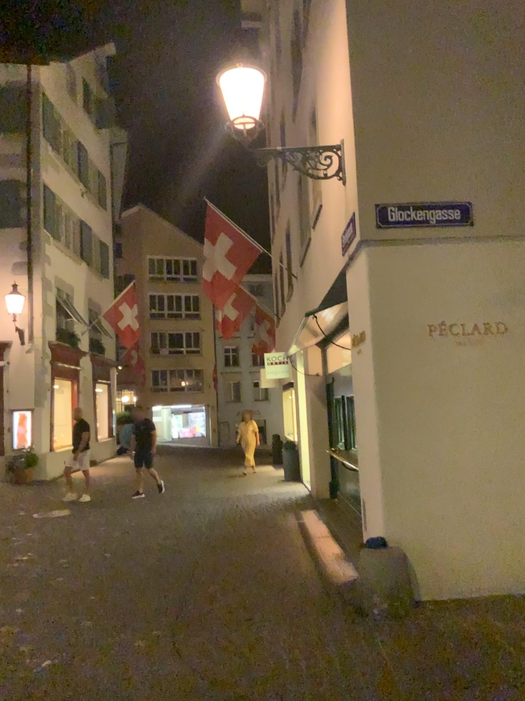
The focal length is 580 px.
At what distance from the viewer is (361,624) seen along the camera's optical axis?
4.18m

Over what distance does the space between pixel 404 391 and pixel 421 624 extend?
176cm

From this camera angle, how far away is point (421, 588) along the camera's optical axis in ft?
16.2

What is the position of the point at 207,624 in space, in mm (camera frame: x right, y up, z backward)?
(-395, -2075, -4309)

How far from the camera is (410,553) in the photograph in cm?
492

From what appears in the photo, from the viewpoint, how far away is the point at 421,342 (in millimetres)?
4922

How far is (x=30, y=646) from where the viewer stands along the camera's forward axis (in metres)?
4.02

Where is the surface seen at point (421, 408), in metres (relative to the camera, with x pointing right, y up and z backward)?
(1.33, -0.54, -4.85)

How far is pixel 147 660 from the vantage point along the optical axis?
12.8ft

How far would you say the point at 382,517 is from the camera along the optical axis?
4965mm

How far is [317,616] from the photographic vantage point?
4.31m

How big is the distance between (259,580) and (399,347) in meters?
2.31

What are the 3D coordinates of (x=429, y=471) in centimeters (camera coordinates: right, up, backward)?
(138, -105, -481)

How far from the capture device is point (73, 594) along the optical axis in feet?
15.8
